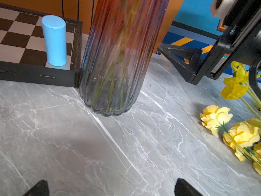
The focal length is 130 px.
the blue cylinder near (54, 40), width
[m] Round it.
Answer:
Something like 0.03 meters.
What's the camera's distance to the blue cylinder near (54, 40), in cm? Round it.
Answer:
The camera is 18 centimeters from the blue cylinder near (54, 40).
